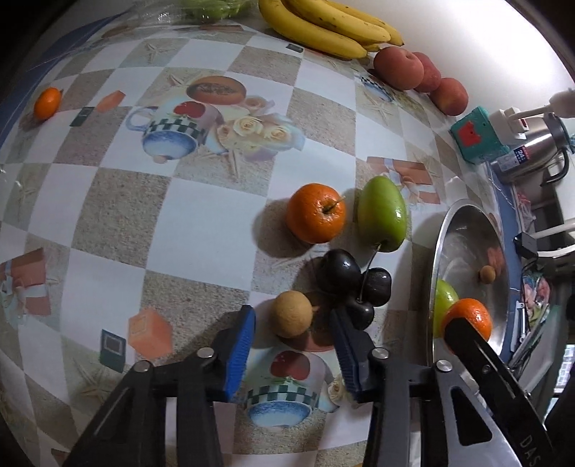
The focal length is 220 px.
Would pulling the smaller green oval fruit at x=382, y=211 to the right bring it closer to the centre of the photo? no
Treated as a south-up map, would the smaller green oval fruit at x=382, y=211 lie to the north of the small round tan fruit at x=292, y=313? no
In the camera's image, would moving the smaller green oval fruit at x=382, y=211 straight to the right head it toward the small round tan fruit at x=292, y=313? no
